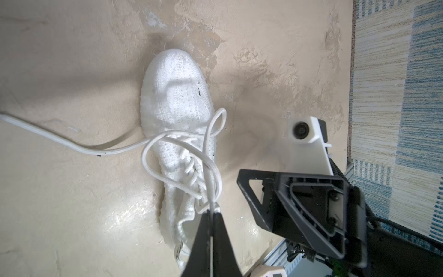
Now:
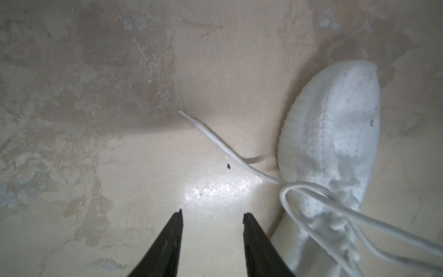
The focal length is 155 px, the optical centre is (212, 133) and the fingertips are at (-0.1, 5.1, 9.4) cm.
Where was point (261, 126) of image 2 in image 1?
[121, 111]
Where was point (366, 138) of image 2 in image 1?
[199, 104]
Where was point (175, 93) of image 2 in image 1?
[1, 92]
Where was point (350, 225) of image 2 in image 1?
[196, 162]
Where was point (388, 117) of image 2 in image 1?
[223, 89]
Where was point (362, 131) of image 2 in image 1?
[195, 100]
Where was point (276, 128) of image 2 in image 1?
[137, 109]
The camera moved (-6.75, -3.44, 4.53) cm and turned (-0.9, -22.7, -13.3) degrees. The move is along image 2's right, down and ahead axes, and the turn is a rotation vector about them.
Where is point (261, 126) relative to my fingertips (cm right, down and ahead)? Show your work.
Match in image 1: (121, 111)
Lens distortion: small
With the camera's turn undone = (121, 111) rotated by (0.9, 22.7, 13.3) degrees = (197, 100)
Shift in x = 197 - 261 = -64 px
Pixels from centre = 197 - 212 = -15 px
Depth = (focal length × move right - pixels from centre × move ahead) / shift = (155 × (-6.75) - (-15) × 4.53) / (-64) = (-1046.25 - (-67.95)) / (-64) = -978.3 / (-64) = 15.3 cm
Right of the camera = (x - centre x) × depth / focal length = (261 - 212) × 15.3 / 155 = 4.8 cm
Down from the camera = (y - centre y) × depth / focal length = (126 - 133) × 15.3 / 155 = -0.7 cm
From the fingertips = (right, down, depth) - fingertips = (4.8, -0.7, 15.3) - (-0.1, 5.1, 9.4) = (4.9, -5.8, 5.9) cm
Between the fingers? no
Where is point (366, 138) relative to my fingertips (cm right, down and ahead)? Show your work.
Match in image 1: (199, 104)
Lens distortion: small
With the camera's turn undone = (199, 104) rotated by (0.9, 22.7, 13.3) degrees = (270, 105)
Shift in x = 270 - 366 = -96 px
Pixels from centre = 270 - 212 = 58 px
Depth = (focal length × move right - pixels from centre × move ahead) / shift = (155 × (-6.75) - 58 × 4.53) / (-96) = (-1046.25 - 262.74) / (-96) = -1308.99 / (-96) = 13.6 cm
Right of the camera = (x - centre x) × depth / focal length = (366 - 212) × 13.6 / 155 = 13.5 cm
Down from the camera = (y - centre y) × depth / focal length = (138 - 133) × 13.6 / 155 = 0.4 cm
From the fingertips = (right, down, depth) - fingertips = (13.5, 0.4, 13.6) - (-0.1, 5.1, 9.4) = (13.6, -4.7, 4.2) cm
Between the fingers? no
